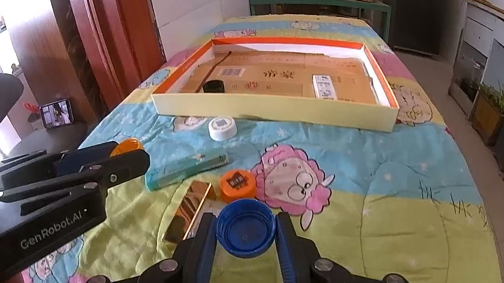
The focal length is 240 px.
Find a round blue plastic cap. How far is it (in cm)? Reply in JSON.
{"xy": [245, 228], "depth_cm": 12.0}
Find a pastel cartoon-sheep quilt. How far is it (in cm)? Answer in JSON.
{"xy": [386, 197], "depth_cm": 18.1}
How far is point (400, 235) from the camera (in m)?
0.15
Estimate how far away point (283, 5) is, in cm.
180.0
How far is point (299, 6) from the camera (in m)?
1.75
